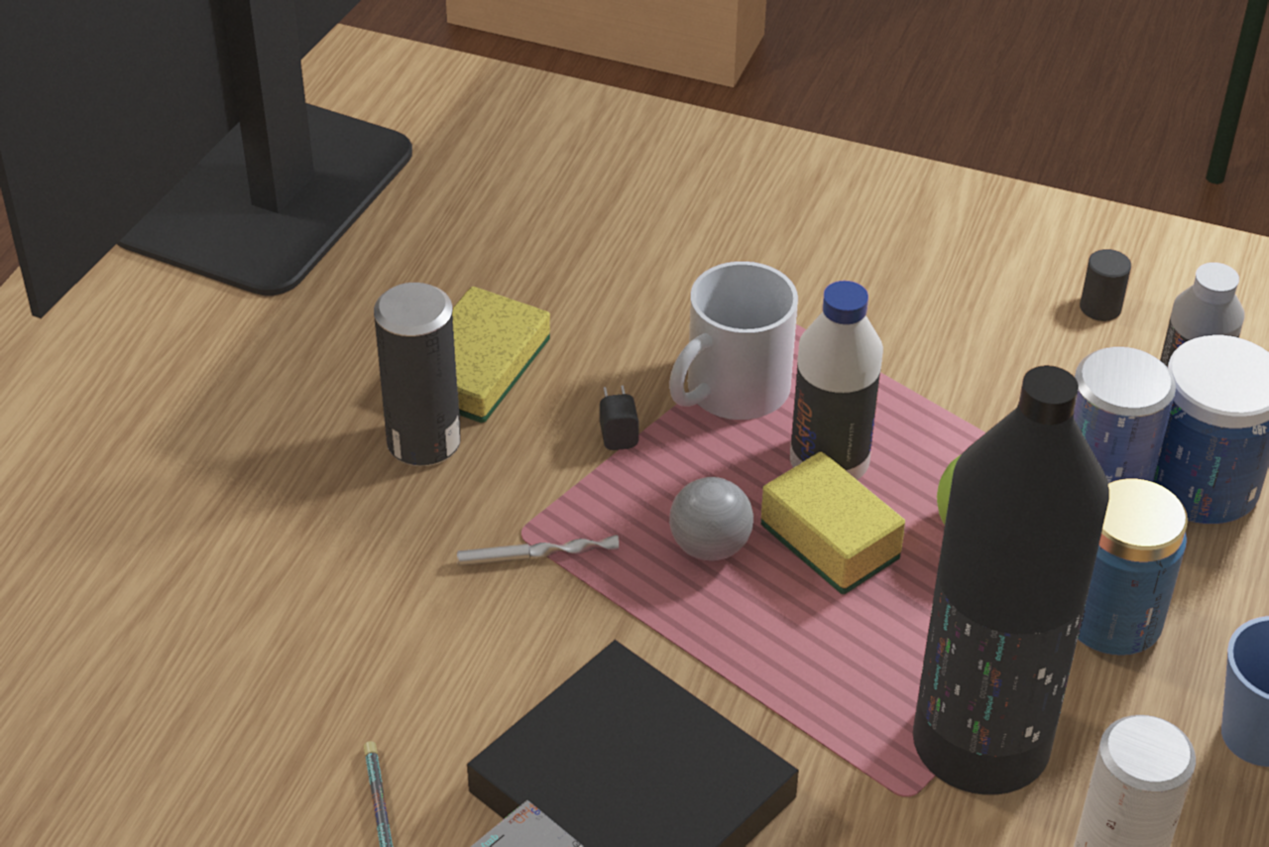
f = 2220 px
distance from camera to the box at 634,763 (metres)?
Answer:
Roughly 1.36 metres.
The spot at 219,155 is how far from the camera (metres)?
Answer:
Roughly 1.82 metres.
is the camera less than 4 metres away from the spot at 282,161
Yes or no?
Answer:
Yes.
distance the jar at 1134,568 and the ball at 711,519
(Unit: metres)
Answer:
Roughly 0.28 metres.
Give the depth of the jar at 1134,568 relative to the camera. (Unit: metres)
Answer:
Roughly 1.40 metres.
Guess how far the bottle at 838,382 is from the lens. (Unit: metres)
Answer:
Roughly 1.50 metres.
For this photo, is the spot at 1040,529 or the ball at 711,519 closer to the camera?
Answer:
The spot at 1040,529.
